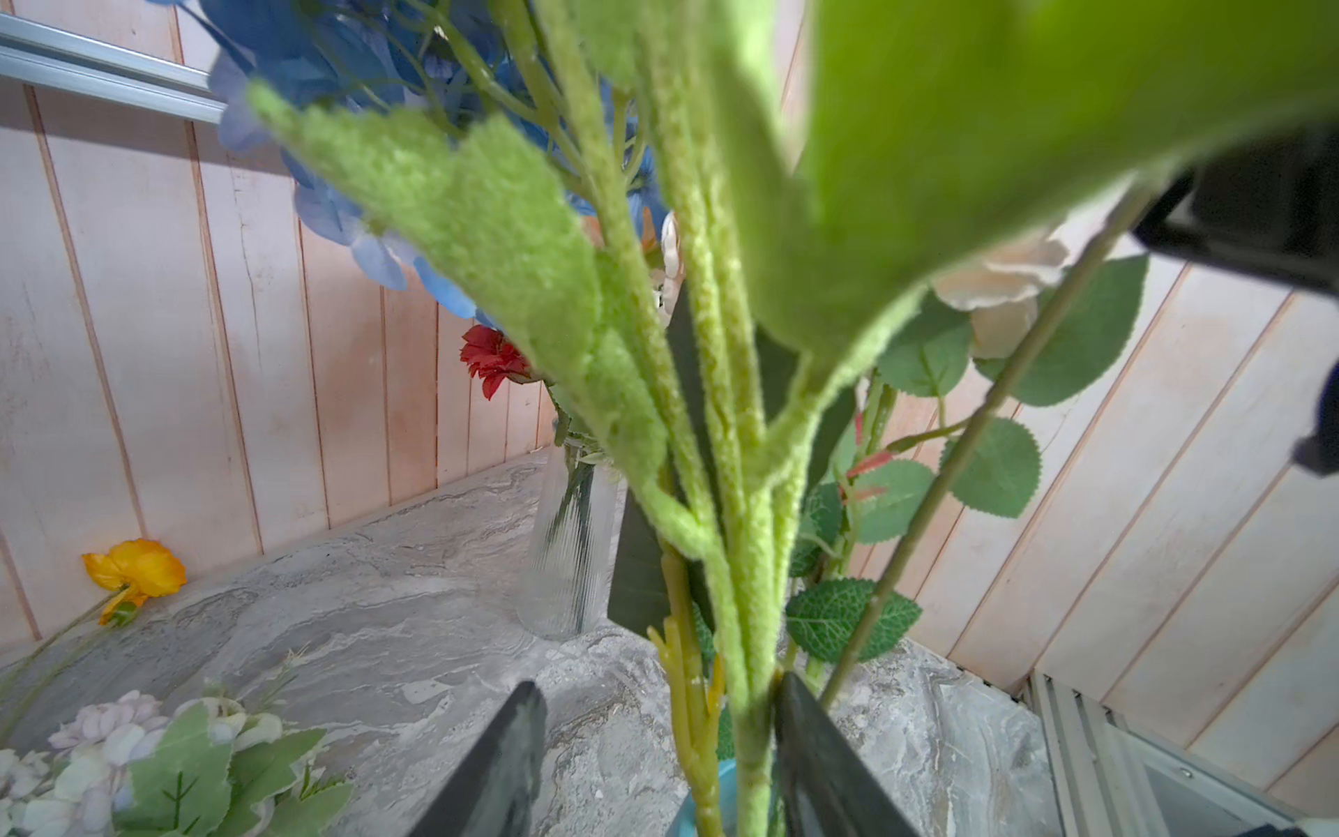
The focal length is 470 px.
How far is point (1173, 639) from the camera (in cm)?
51.2
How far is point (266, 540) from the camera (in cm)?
49.1
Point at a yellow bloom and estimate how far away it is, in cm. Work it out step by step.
Position in the image: (133, 568)
Edge pixels: (124, 542), (144, 603)
Span in the image = √((144 - 124)² + (603 - 542)²) = 64 px
Actual span ≈ 5.1 cm
Depth = focal length × actual span / span in the image = 470 × 5.1 / 64 = 37.5 cm
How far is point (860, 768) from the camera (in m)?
0.07
